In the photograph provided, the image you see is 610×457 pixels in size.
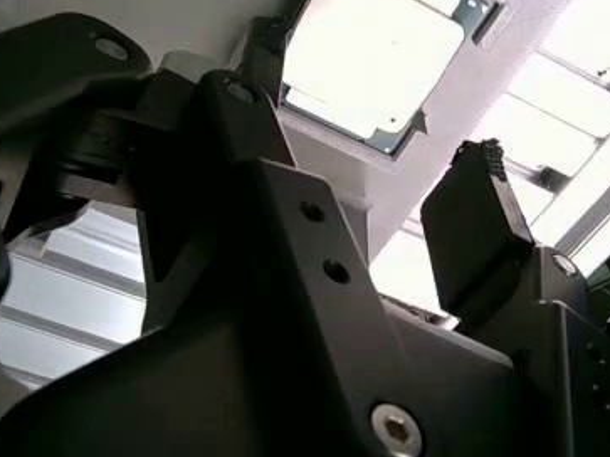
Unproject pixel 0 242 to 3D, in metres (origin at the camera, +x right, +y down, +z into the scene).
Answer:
(-0.031, 0.001, 0.069)

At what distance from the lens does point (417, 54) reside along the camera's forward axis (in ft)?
0.602

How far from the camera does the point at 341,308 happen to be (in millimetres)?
79

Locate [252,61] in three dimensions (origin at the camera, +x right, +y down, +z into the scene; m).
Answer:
(-0.010, -0.032, 0.130)

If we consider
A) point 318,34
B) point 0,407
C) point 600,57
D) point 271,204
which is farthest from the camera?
point 600,57

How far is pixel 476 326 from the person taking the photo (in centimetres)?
12.4

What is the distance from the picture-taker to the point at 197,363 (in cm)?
7.4

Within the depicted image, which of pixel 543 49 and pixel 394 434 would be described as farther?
pixel 543 49

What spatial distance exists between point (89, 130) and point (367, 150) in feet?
0.380

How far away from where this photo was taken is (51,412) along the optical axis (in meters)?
0.062

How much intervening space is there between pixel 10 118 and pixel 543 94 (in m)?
0.174

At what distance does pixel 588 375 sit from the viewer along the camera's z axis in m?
0.094

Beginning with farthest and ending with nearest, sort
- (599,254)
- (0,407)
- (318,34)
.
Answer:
(599,254), (318,34), (0,407)

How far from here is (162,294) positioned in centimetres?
10.7

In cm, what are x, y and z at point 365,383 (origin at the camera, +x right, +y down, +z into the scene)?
(0.6, 1.7, 7.1)

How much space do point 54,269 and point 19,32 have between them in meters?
0.184

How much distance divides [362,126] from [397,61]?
0.077 feet

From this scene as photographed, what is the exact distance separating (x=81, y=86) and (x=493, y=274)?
84 mm

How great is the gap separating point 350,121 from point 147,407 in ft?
0.472

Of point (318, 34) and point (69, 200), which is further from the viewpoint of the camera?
point (318, 34)

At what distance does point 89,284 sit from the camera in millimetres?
272

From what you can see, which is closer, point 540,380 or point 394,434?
point 394,434

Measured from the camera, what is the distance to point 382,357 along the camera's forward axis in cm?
7.6
